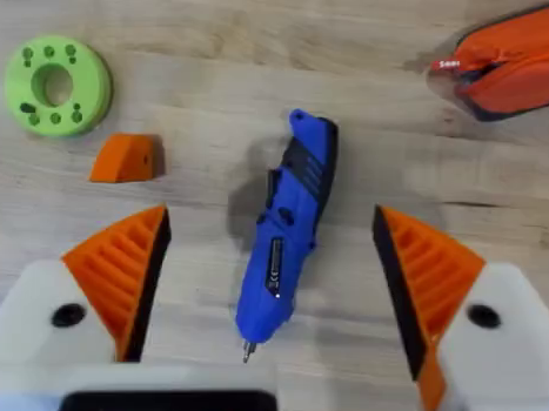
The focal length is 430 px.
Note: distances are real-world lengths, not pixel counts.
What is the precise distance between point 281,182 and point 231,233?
0.246 ft

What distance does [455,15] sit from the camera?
14.81 inches

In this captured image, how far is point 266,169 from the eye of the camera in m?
0.393

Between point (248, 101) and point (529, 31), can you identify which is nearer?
point (529, 31)

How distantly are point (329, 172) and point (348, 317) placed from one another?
14.2 centimetres

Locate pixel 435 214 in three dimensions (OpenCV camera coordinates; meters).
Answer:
(0.147, 0.008, 0.394)

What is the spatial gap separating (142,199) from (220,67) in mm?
140

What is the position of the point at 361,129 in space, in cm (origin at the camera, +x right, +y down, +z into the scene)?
(7.8, -6.8, 38.8)

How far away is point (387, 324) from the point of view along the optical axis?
0.405m

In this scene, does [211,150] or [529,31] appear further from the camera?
[211,150]

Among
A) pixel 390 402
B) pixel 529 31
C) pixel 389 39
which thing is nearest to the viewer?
pixel 529 31

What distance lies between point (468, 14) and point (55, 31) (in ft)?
1.204

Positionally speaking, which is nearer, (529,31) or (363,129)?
(529,31)

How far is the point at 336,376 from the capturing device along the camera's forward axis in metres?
0.411

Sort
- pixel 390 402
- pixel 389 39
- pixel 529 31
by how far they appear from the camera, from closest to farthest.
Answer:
pixel 529 31
pixel 389 39
pixel 390 402

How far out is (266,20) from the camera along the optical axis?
1.245ft

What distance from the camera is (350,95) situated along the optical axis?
0.385 meters

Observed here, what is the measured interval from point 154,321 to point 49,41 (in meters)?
0.266

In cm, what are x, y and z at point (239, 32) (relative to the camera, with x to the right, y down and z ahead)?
(-3.1, -15.5, 38.1)

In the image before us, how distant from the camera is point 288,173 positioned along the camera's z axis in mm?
358

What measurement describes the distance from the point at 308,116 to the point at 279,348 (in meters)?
0.217

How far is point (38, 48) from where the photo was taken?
0.366 metres

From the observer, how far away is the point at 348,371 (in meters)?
0.410
